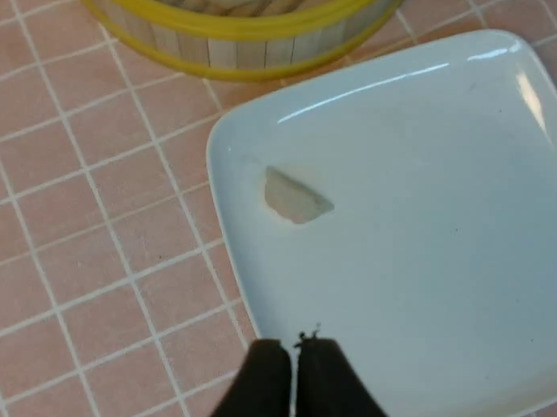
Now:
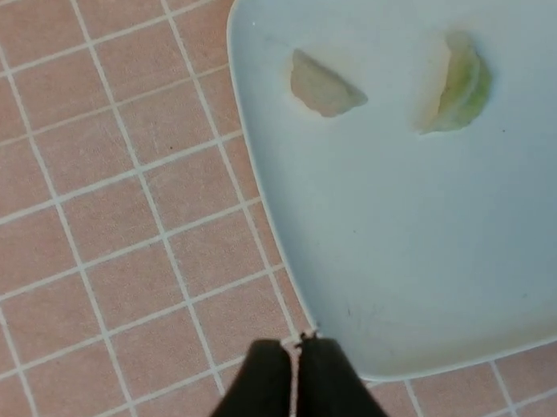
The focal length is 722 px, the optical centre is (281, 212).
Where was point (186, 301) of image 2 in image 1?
[177, 396]
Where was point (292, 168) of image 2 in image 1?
[270, 270]
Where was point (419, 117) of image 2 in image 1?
[380, 220]
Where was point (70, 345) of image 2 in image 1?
out of view
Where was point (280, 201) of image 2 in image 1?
[259, 301]
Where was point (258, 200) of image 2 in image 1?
[240, 300]
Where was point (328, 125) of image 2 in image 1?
[299, 230]
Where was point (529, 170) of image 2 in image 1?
[481, 263]
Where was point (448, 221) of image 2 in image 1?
[412, 312]
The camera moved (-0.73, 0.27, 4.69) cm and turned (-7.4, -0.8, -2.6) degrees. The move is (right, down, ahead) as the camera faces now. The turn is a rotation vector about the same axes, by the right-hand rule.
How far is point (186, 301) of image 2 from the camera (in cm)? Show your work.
Same point in image 1: (177, 396)
Lens distortion: small
Corrected for the turn = (177, 396) rotated by (7.4, 0.8, 2.6) degrees = (184, 295)
Shift in y = 295 - 301 = -6 px, too small to triangulate
Estimated depth ≈ 39.3 cm
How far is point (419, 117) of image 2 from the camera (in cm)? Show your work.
Same point in image 1: (380, 220)
Lens distortion: small
Corrected for the turn = (380, 220) rotated by (7.4, 0.8, 2.6) degrees = (393, 131)
Shift in x = 393 - 419 = -26 px
Pixels from centre = 393 - 281 = 112 px
Depth = (focal length · move right - pixels from centre · move ahead) / shift = (722 · (-0.73) - 112 · 4.69) / (-26) = (-527.06 - 525.28) / (-26) = -1052.34 / (-26) = 40.5 cm
